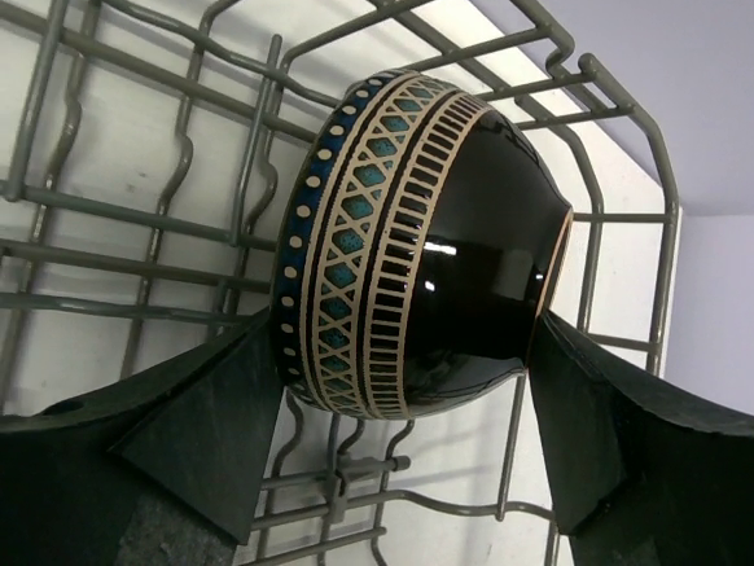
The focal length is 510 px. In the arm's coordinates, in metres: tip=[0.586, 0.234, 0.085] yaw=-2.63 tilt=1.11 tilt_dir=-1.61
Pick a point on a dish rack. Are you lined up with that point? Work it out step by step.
Dish rack: at (42, 196)
Spot straight below the gripper: (406, 315)
Error right in the picture ≈ -0.079 m
Error up in the picture ≈ 0.033 m
Picture right, in the arm's axes = (cos(yaw), sin(yaw)) = (cos(-2.63), sin(-2.63)) = (-0.872, -0.490)
Picture up, in the arm's axes = (-sin(yaw), cos(yaw)) = (0.490, -0.872)
Move = error right * picture right + error up * picture up = -0.079 * (-0.872, -0.490) + 0.033 * (0.490, -0.872) = (0.085, 0.010) m
Target = tip + move = (0.586, 0.234) + (0.085, 0.010) = (0.671, 0.244) m
Distance to move = sqrt(0.085^2 + 0.010^2) = 0.086 m
Lined up (within 0.02 m)? 0.086 >= 0.02, so no
